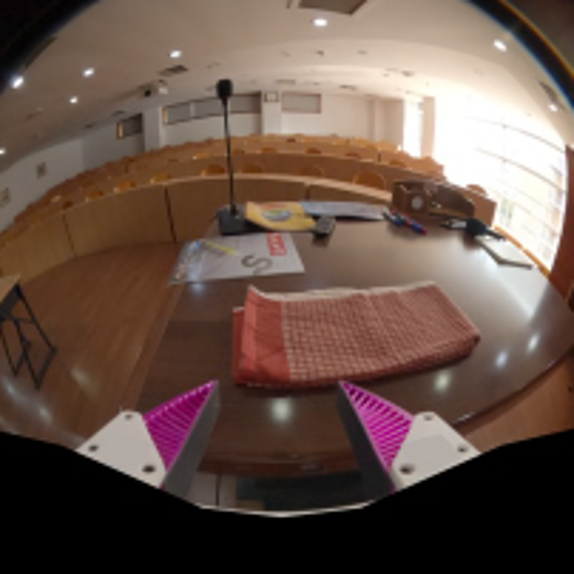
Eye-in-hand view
The 3D distance between the point at (245, 149) and the point at (95, 245) comes to 3.10 meters.
distance from the point at (154, 305) to the point at (404, 183) is roughly 1.97 meters
The photo places the point at (134, 271) at a depth of 2.33 meters.
The z-distance from the camera to the point at (129, 157) is 5.00 meters.
